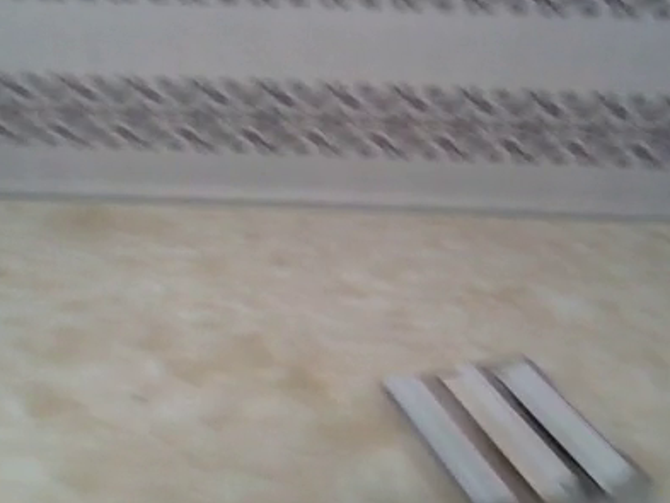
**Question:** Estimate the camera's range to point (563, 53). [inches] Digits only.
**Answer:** 22.7

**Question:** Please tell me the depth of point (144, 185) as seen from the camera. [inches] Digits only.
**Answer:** 25.7

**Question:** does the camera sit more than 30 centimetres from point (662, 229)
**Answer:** Yes.

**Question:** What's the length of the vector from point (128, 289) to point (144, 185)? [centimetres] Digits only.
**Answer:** 16.5

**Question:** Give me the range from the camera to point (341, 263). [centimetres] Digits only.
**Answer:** 54.9

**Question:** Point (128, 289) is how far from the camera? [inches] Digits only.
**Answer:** 20.4

